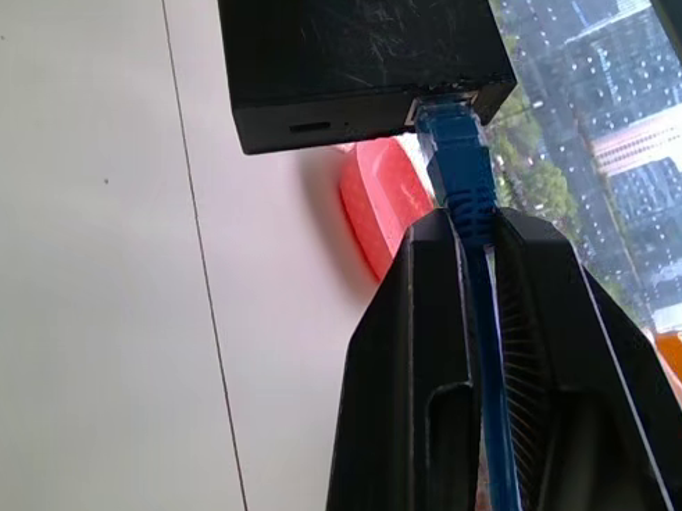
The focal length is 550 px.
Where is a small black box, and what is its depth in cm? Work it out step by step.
Position in the image: (356, 24)
Edges: (223, 44), (489, 10)
Size in the image = √((489 − 223)² + (44 − 10)²) = 268 px
Actual size ≈ 5.6 cm
Depth = focal length × actual size ÷ size in the image = 550 × 5.6 ÷ 268 = 11.5 cm
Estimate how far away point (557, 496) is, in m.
0.06
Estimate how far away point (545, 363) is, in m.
0.06
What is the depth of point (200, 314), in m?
0.27
